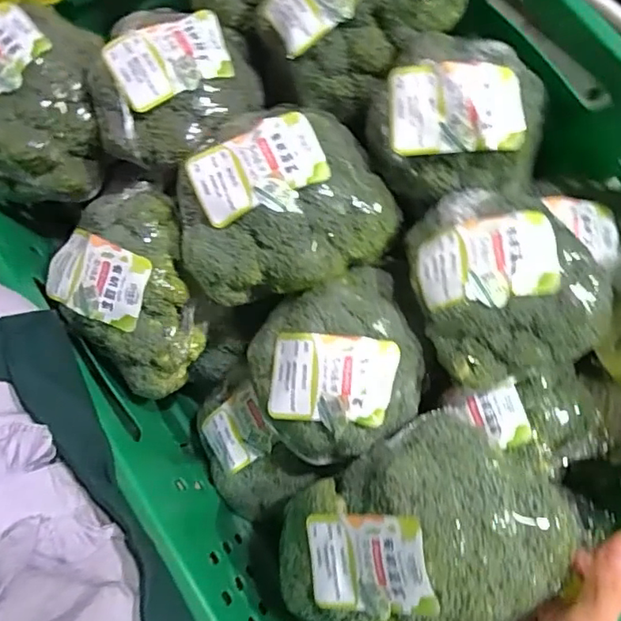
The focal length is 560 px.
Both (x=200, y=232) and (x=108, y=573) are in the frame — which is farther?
(x=200, y=232)

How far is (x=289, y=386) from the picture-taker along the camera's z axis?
0.32 meters

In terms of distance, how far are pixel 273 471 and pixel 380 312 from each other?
14.3 cm

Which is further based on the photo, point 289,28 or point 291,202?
point 289,28

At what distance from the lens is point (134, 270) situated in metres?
0.34

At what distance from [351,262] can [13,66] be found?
0.24 meters

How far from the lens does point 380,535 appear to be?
0.940 ft

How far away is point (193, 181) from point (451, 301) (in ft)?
0.55

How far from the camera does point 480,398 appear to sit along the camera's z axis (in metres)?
0.36

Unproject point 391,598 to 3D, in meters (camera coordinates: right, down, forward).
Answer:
(0.042, 0.148, 0.283)

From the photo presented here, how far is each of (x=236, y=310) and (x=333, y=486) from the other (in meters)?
0.15

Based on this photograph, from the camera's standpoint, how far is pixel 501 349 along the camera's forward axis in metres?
0.31

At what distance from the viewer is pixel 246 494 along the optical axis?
0.40 m

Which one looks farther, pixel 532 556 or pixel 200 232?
pixel 200 232

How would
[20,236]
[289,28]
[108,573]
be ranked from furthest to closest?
[20,236], [289,28], [108,573]

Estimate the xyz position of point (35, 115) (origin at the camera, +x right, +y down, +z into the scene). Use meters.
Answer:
(-0.180, -0.127, 0.376)

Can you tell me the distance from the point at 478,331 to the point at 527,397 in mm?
79

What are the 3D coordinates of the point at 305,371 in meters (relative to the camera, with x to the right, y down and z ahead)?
(-0.002, 0.035, 0.318)

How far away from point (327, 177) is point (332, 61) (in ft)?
0.33

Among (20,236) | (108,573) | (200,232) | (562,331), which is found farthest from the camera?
(20,236)

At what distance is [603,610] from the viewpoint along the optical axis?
24.9 cm

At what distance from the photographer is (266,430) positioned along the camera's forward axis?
38.6 cm

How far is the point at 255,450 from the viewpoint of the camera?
0.39 metres
